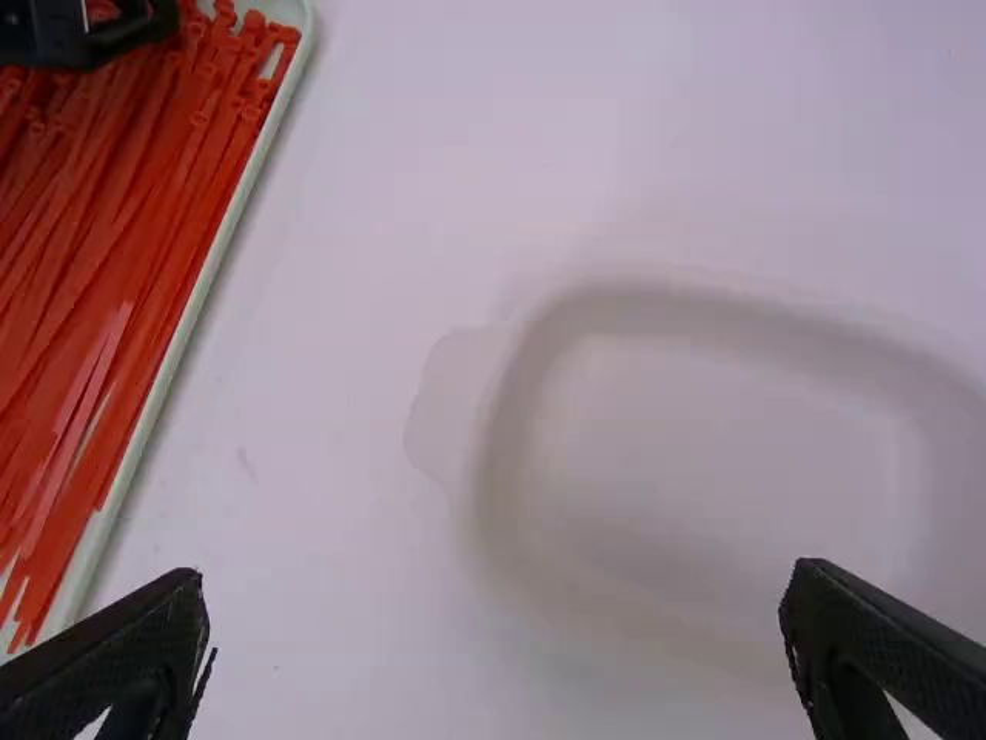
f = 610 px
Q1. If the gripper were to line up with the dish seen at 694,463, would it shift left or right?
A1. That's right.

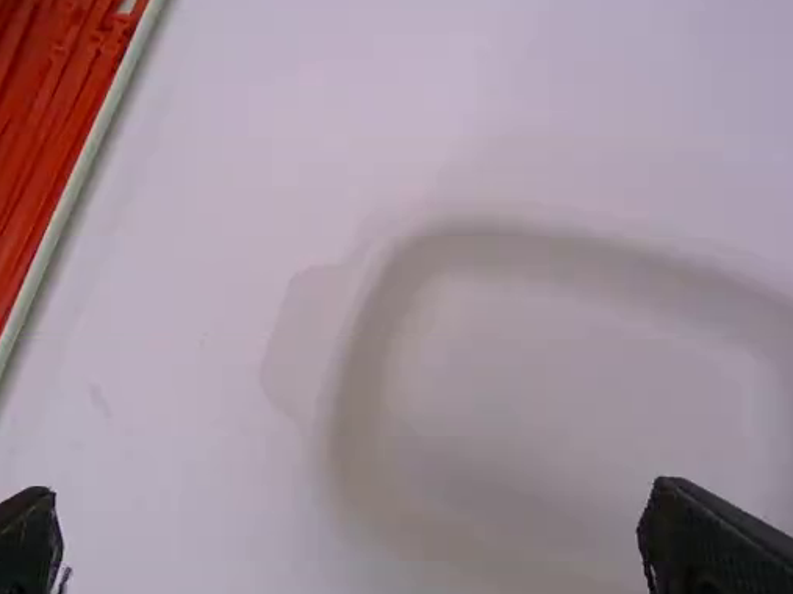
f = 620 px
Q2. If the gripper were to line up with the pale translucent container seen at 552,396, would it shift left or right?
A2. That's right.

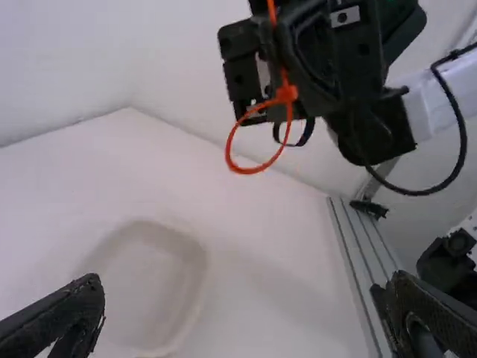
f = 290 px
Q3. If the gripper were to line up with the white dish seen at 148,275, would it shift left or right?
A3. That's left.

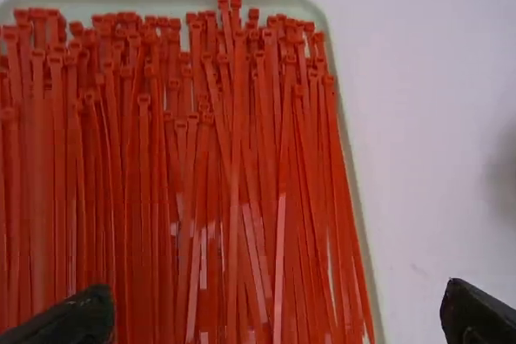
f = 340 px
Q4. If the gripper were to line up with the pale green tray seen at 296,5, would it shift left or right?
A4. That's right.

